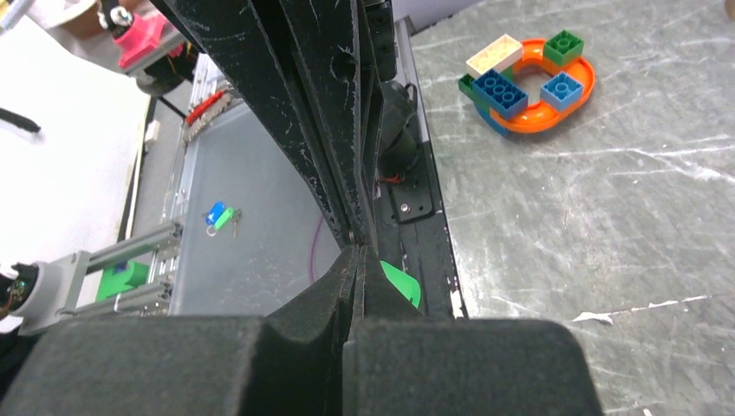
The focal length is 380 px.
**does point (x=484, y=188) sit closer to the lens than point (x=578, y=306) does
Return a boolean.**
false

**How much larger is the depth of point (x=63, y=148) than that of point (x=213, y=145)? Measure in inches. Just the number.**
54.5

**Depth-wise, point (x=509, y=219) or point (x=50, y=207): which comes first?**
point (x=509, y=219)

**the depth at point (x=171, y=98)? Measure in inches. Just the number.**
63.5

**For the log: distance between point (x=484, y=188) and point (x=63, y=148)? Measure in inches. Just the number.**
103.1

